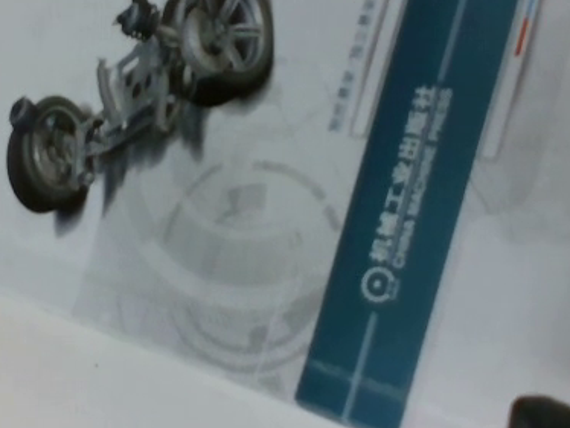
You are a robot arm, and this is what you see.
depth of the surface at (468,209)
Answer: I'd say 6.5 in.
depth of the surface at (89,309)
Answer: I'd say 7.9 in.
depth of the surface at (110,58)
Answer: I'd say 8.2 in.
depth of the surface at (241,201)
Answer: I'd say 7.4 in.
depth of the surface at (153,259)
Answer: I'd say 7.7 in.
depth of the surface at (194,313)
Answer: I'd say 7.4 in.
